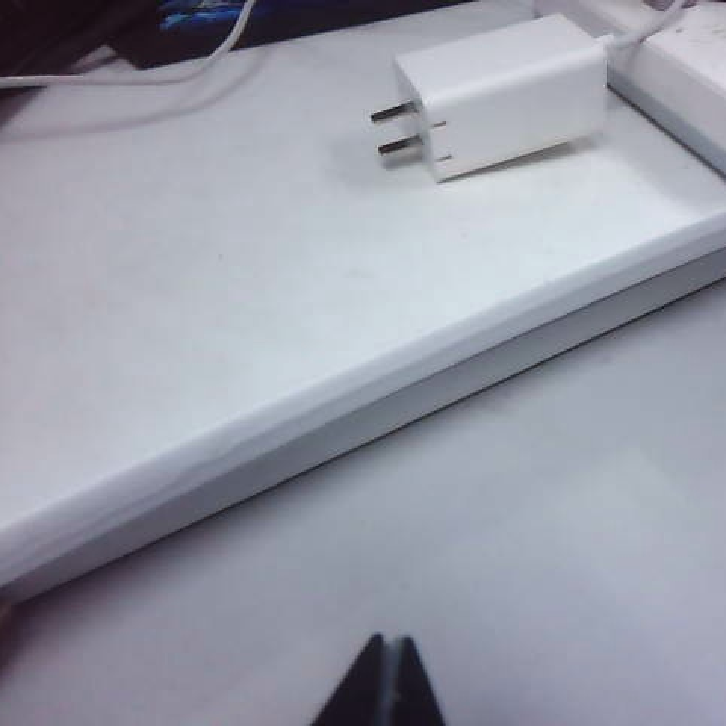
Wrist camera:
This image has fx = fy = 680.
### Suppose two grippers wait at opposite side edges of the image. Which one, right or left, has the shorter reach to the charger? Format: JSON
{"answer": "right"}

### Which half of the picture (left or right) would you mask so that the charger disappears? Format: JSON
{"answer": "right"}

